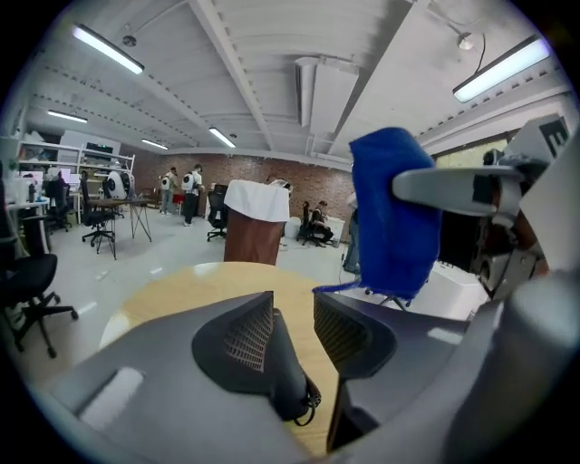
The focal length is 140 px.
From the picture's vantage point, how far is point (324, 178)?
4.08 m

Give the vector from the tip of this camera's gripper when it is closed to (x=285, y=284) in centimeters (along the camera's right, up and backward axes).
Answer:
(-2.8, -12.8, -31.4)

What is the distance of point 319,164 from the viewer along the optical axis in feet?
13.05

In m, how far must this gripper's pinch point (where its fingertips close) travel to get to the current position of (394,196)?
0.11

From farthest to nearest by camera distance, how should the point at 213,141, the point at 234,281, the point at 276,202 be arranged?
the point at 213,141 → the point at 276,202 → the point at 234,281

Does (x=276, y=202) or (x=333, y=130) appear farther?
(x=333, y=130)

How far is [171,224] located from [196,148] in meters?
2.92

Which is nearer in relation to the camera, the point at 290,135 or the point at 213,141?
the point at 290,135

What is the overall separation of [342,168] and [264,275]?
441.3cm

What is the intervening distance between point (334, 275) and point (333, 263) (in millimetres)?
514

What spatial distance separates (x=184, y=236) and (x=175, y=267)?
1249 millimetres

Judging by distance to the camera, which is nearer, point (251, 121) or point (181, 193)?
point (251, 121)

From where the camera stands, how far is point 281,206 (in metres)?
0.89

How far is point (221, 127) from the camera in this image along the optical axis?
291.6 cm

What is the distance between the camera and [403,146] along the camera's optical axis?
0.295 ft

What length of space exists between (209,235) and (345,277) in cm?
274.9

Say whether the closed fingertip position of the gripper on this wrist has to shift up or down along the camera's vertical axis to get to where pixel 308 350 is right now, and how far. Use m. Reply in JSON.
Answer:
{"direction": "down", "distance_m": 0.181}

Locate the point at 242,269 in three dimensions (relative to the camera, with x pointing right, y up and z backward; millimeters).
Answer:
(-177, -148, -461)

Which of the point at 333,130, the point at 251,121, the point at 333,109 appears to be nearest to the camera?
the point at 333,109

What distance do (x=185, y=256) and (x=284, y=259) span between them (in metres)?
1.64

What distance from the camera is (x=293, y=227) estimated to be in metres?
3.73

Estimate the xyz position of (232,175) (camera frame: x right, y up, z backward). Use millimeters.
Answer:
(-1939, 1719, -4081)

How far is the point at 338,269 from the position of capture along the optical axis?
2410mm

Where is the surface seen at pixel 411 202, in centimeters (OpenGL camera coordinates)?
(8.8, 1.9, -8.1)

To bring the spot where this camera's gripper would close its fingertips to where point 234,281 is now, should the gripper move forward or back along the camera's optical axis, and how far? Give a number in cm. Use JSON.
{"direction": "forward", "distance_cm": 27.2}

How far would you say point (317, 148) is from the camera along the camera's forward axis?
3.39m

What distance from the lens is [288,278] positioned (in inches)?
17.99
